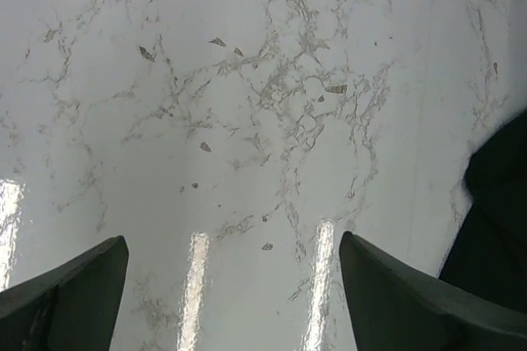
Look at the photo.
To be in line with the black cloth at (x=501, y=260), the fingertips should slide 31.0 centimeters to the right.
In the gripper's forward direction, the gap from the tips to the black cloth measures 15.4 centimeters.
